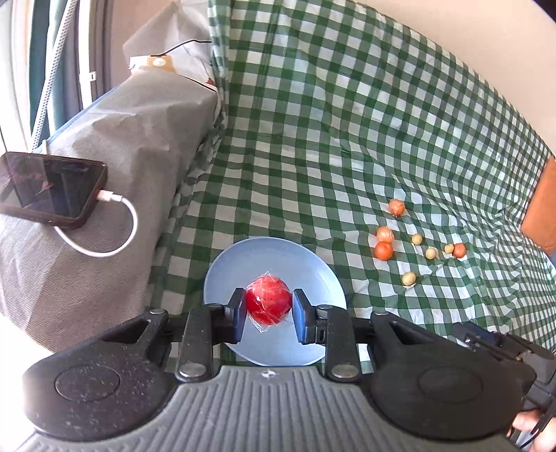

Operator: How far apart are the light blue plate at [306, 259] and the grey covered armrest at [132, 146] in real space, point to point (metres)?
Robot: roughly 0.294 metres
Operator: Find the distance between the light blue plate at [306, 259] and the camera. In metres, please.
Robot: roughly 0.397 metres
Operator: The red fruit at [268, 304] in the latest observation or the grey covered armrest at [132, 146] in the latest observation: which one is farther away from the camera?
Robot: the grey covered armrest
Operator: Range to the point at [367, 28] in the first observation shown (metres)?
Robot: roughly 0.475 metres
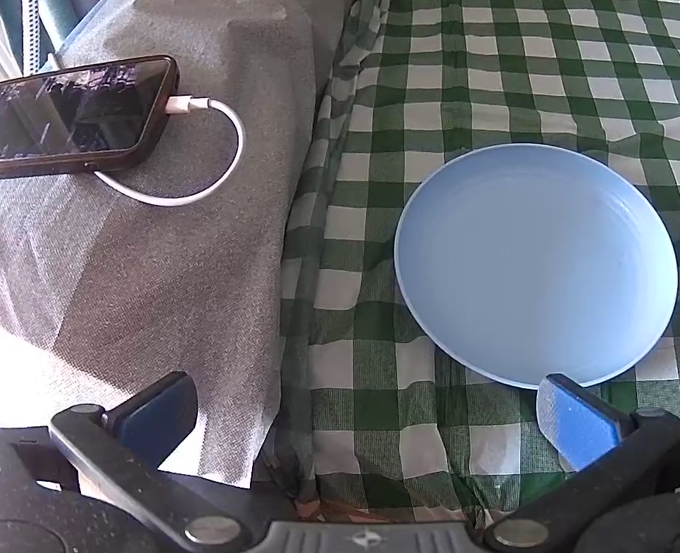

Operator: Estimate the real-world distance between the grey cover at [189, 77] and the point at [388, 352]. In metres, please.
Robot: roughly 0.210 metres
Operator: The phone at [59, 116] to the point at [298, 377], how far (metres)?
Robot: roughly 0.209 metres
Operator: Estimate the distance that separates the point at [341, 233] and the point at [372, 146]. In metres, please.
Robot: roughly 0.093 metres
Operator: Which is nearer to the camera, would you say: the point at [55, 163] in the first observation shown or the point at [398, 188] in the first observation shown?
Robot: the point at [55, 163] in the first observation shown
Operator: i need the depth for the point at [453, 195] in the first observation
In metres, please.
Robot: roughly 0.690 metres
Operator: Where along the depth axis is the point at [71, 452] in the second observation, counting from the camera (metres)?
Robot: roughly 0.081 metres
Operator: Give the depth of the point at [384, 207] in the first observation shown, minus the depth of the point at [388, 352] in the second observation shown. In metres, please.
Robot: 0.248 metres
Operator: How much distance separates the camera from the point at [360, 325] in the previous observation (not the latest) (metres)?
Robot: roughly 0.092 metres
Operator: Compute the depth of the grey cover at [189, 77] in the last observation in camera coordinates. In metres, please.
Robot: roughly 0.287 metres
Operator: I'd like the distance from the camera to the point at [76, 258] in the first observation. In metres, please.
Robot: roughly 0.171 metres
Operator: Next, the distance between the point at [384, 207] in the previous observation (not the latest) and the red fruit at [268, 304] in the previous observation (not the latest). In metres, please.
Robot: roughly 0.536 metres
